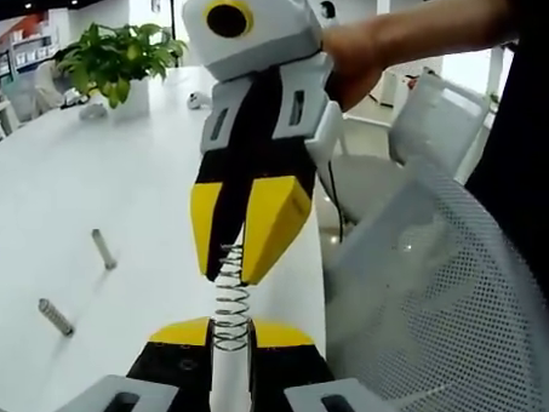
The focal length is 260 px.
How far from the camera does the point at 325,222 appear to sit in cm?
146.7

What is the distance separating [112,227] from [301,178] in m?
0.319

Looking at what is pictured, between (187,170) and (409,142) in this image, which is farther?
(409,142)

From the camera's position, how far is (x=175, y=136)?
22.55 inches

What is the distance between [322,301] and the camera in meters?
0.263

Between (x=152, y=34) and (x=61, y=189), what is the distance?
484 mm

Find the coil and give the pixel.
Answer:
(232, 301)

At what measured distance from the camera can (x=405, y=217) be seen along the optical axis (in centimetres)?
22.9

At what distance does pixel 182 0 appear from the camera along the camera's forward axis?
405.3 centimetres

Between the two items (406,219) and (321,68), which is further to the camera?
(406,219)

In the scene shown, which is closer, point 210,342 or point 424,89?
point 210,342

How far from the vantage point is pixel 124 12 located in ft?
13.159

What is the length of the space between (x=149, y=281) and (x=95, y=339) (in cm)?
9.4

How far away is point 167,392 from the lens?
4.9cm

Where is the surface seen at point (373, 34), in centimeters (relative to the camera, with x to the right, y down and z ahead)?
(9.1, -14.2, 17.0)

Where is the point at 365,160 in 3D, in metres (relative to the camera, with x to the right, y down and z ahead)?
(0.446, -0.215, 1.178)

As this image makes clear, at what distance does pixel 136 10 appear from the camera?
4.025 metres

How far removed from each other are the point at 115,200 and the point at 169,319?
0.242 metres
